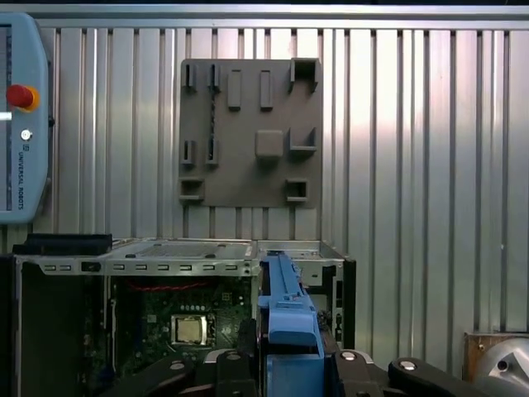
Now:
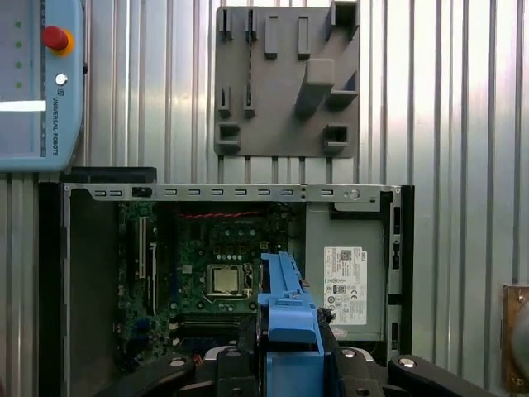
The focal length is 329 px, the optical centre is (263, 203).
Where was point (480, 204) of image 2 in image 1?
[442, 253]
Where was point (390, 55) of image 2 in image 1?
[352, 106]
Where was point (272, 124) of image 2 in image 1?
[235, 175]
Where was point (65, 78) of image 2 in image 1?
[30, 133]
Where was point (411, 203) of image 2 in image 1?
[352, 278]
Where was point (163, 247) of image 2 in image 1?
[123, 302]
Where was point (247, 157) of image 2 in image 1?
[211, 207]
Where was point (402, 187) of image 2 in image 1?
[344, 262]
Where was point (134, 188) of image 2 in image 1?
[83, 263]
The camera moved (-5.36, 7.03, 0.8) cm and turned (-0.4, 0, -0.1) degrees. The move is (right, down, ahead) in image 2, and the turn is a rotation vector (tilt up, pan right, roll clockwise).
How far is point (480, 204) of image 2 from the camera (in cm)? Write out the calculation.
Match in image 1: (442, 253)
Lens distortion: small
Corrected for the turn = (442, 253) rotated by (0.4, 0, 0.1) degrees = (442, 251)
Shift in y = 251 - 204 = 47 px
Pixels from centre = 251 - 203 = 48 px
Depth = (focal length * move down - pixels from centre * move ahead) / shift = (329 * 7.03 - 48 * 0.8) / 47 = (2312.87 - 38.4) / 47 = 2274.47 / 47 = 48.4 cm
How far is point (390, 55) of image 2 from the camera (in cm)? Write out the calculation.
Match in image 1: (352, 106)
Lens distortion: small
Corrected for the turn = (352, 106) rotated by (0.4, 0, 0.1) degrees = (352, 104)
Shift in y = 104 - 55 = 49 px
Pixels from centre = 104 - 203 = -99 px
Depth = (focal length * move down - pixels from centre * move ahead) / shift = (329 * 7.03 - (-99) * 0.8) / 49 = (2312.87 - (-79.2)) / 49 = 2392.07 / 49 = 48.8 cm
